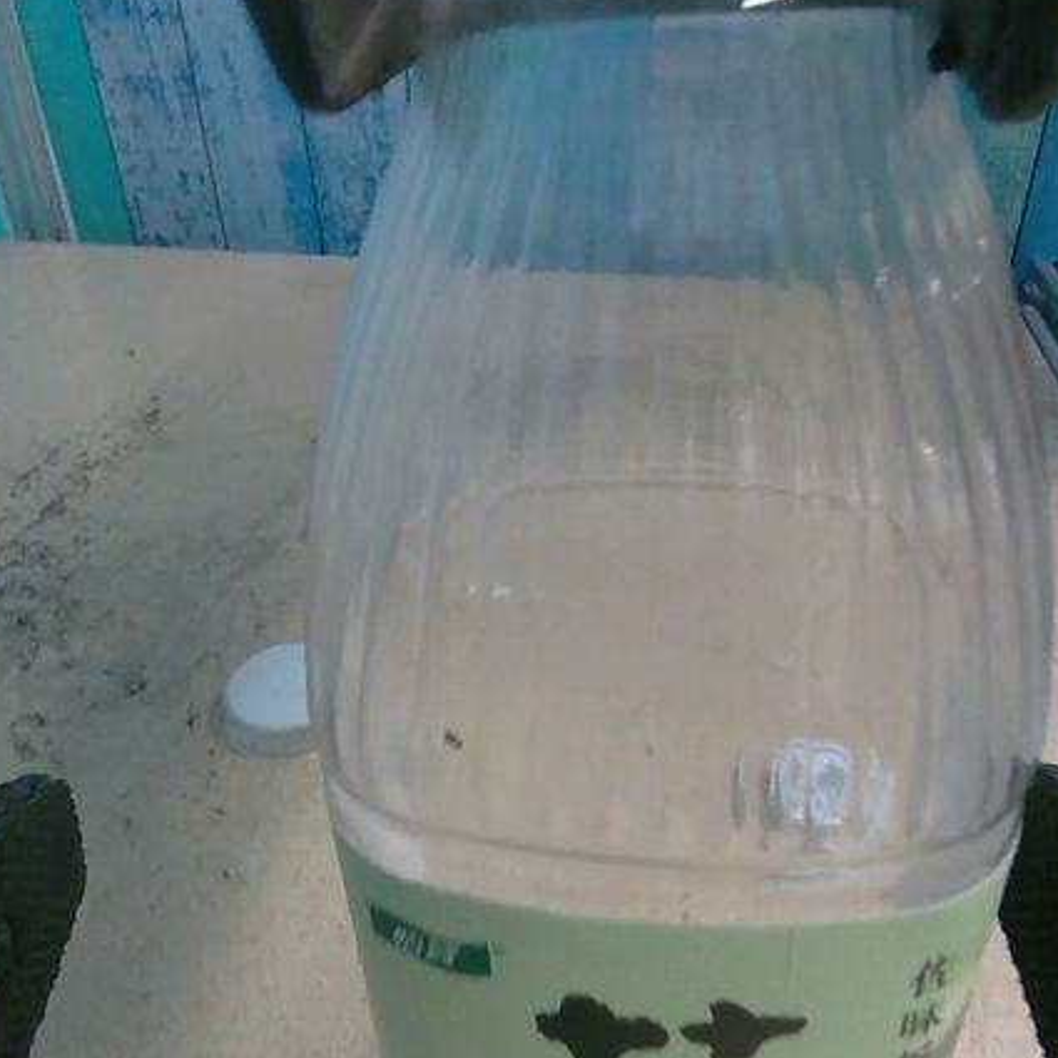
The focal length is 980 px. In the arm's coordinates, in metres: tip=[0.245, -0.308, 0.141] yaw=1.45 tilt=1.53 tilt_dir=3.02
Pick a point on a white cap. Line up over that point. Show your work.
White cap: pixel (267, 688)
Where the gripper would land: (536, 821)
Offset right in the image ≈ -0.085 m
Offset up in the image ≈ 0.153 m
Image right, in the arm's axes = (cos(yaw), sin(yaw)) = (cos(1.45), sin(1.45)) = (0.121, 0.993)
Image up, in the arm's axes = (-sin(yaw), cos(yaw)) = (-0.993, 0.121)
Move = offset right * image right + offset up * image up = -0.085 * (0.121, 0.993) + 0.153 * (-0.993, 0.121) = (-0.162, -0.066) m
New position = tip + move = (0.245, -0.308) + (-0.162, -0.066) = (0.083, -0.374) m
Distance to move = sqrt((-0.162)^2 + (-0.066)^2) = 0.175 m
Lined up before the move (within 0.02 m)? 0.175 >= 0.02, so no
